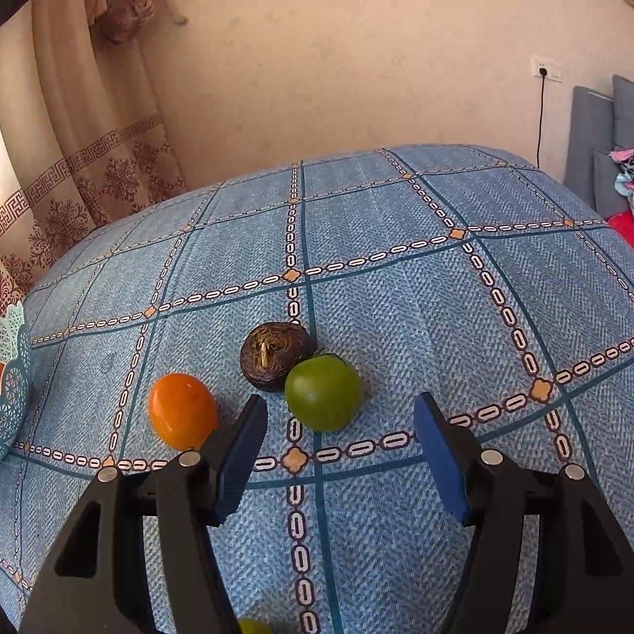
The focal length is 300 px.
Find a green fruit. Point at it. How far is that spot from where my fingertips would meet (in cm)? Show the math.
Where the fingertips would meet: at (343, 404), depth ~ 12.9 cm
Green fruit: at (323, 390), depth ~ 12.3 cm
Forward = object depth - fingertip depth = 12.3 - 12.9 = -0.6 cm
Right of the fingertips ~ -0.9 cm
Down from the fingertips ~ -0.8 cm
Distance = sqrt(forward**2 + right**2 + down**2) = sqrt((-0.6)**2 + (-0.9)**2 + (-0.8)**2) = 1.3 cm
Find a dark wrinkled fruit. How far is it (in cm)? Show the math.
Location: (274, 346)
Edge pixels: (249, 381), (297, 324)
Span in pixels = sqrt((297 - 249)**2 + (381 - 324)**2) = 75 px
Physical span ~ 4.0 cm
Distance = focal length * physical span / span in pixels = 300 * 4.0 / 75 = 16.0 cm
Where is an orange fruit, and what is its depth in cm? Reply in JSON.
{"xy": [182, 408], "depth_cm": 12.4}
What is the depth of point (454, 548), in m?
0.091
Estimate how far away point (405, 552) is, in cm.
9.5
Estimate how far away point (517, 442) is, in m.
0.114
